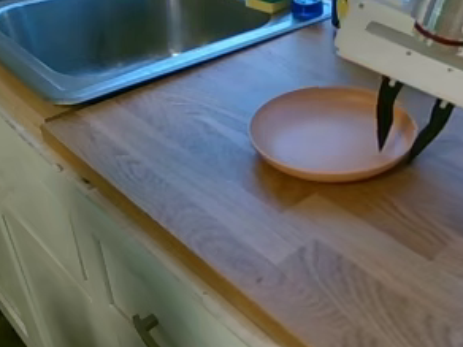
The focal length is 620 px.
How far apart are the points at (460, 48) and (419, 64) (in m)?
0.05
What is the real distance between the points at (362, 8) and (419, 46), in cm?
6.8
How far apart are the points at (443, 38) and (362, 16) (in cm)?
8.6
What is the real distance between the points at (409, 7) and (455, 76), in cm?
8.4
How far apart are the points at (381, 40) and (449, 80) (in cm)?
7.8
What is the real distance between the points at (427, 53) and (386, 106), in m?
0.08
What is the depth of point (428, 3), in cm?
56.2
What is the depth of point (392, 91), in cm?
65.7
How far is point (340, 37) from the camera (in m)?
0.64
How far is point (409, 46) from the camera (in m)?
0.62
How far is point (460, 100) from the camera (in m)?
0.62
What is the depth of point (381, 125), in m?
0.68
